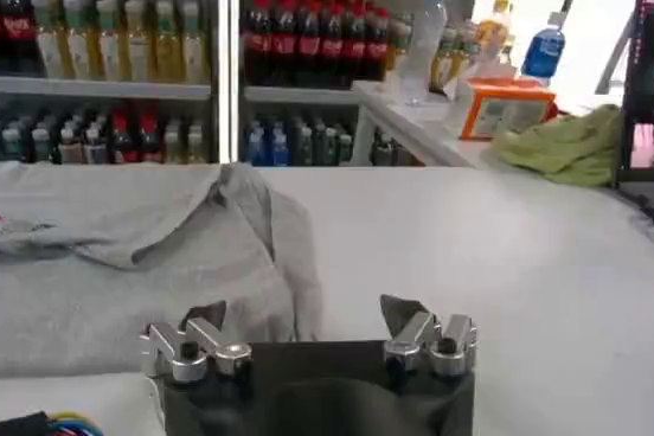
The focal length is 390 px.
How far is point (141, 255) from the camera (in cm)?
30.9
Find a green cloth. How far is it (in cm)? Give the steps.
Position in the image: (558, 142)
Endpoints: (552, 119), (568, 184)
Size in the image = √((568 − 552)² + (184 − 119)²) = 67 px
Physical size ≈ 9.5 cm
Depth = focal length × physical size ÷ size in the image = 390 × 9.5 ÷ 67 = 55.3 cm
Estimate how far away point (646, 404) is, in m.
0.232
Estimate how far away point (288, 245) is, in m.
0.340
